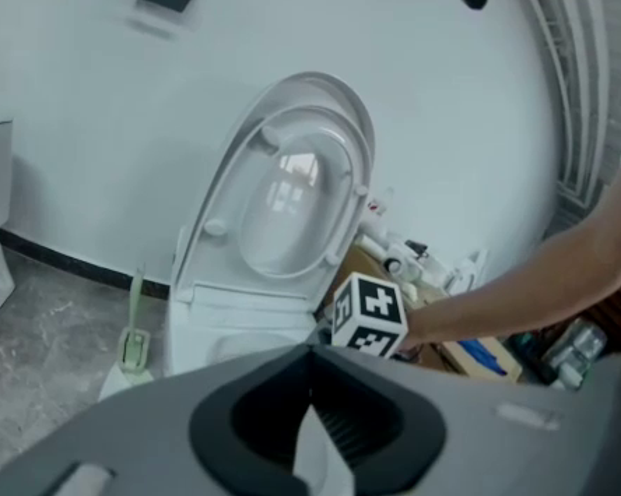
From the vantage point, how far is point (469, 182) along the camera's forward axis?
1.117m

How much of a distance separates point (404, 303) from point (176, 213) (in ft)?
2.441

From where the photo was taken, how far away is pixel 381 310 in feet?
0.705

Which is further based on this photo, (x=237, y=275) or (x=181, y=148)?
(x=181, y=148)

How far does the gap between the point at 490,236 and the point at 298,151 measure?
205.7 cm

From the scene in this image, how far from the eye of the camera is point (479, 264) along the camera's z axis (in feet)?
5.148

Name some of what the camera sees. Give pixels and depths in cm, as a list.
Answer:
- pale green brush holder (133, 344): 52.6 cm

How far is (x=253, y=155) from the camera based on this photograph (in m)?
0.344

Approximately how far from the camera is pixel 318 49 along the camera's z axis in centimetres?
52.8

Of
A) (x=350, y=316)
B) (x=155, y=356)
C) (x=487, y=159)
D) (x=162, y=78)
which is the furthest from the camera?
(x=487, y=159)

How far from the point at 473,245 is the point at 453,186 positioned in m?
0.778

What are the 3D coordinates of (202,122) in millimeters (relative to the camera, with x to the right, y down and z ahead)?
(-326, -381, 536)

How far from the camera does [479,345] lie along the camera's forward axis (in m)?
0.451

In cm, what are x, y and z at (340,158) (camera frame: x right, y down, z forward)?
(7.2, -21.4, 47.7)

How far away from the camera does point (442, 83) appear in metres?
0.719

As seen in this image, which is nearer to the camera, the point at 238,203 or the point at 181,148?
the point at 238,203

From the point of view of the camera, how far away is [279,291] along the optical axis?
0.528 metres

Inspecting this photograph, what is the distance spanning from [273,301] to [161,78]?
2.326ft
